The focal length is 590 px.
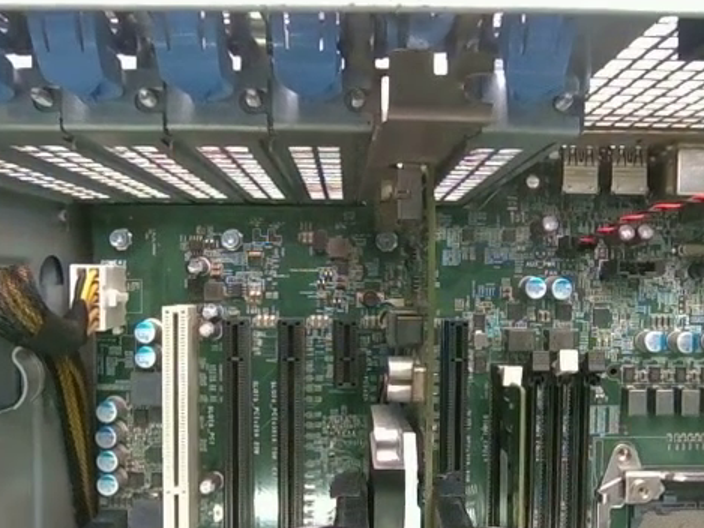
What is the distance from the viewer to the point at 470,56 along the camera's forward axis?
0.369 ft

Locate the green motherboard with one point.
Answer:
[317, 282]

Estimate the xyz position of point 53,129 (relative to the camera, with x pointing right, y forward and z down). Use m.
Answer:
(-0.059, 0.118, -0.026)

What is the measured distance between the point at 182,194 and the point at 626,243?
0.162 m

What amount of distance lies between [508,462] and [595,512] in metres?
0.047

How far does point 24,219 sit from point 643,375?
0.745 ft

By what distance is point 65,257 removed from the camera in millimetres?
216

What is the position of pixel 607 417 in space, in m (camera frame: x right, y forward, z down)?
(0.099, 0.223, 0.060)

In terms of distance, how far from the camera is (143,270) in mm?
226

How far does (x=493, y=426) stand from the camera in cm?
22.0

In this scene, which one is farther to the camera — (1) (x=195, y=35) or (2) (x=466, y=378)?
(2) (x=466, y=378)

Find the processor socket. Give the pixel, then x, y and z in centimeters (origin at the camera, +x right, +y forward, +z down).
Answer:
[691,500], at (13.2, 22.0, 9.2)

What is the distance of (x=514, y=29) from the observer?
0.335ft

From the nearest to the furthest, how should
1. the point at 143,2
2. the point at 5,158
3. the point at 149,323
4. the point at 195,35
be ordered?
the point at 143,2
the point at 195,35
the point at 5,158
the point at 149,323

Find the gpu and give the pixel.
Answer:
(397, 462)

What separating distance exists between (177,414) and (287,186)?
9.4cm

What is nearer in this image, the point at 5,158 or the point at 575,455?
the point at 5,158

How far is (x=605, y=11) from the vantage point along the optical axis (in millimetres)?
78

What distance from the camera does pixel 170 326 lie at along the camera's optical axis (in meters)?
0.212

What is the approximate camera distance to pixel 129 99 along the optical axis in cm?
11.7
